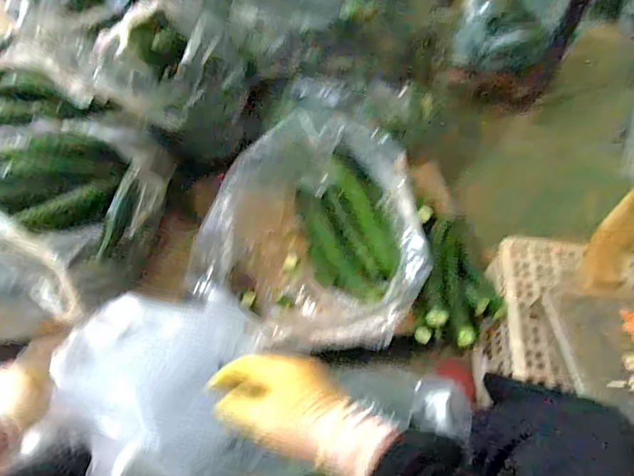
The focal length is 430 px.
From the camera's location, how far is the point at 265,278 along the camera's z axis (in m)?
0.854

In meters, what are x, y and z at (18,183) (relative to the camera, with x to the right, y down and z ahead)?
(-0.439, -0.080, 0.633)

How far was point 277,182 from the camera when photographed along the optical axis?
0.884 m

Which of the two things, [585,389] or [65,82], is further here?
[65,82]

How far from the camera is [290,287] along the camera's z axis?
824 millimetres

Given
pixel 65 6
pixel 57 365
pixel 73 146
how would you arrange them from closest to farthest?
1. pixel 57 365
2. pixel 73 146
3. pixel 65 6

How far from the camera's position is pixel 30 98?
77.6 cm

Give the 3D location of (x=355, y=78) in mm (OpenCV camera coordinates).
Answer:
(81, -335, 900)

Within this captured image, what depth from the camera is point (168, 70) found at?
0.738 meters

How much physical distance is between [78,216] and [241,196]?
0.285 metres

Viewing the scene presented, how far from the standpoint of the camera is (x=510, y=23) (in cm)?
138.6

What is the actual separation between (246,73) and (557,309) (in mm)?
725

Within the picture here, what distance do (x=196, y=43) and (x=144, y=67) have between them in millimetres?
103

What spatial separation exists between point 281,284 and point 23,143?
49.0 centimetres

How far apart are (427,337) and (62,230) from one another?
60.5 centimetres

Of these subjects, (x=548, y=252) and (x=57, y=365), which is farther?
(x=548, y=252)

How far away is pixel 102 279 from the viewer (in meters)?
0.663

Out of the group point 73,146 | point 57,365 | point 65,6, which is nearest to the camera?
point 57,365

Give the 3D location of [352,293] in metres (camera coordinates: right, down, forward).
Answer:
(0.067, 0.102, 0.798)

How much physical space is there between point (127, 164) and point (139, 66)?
16.2cm

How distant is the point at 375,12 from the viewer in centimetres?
84.3

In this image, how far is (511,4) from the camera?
4.430ft

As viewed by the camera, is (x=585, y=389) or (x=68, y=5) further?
(x=68, y=5)
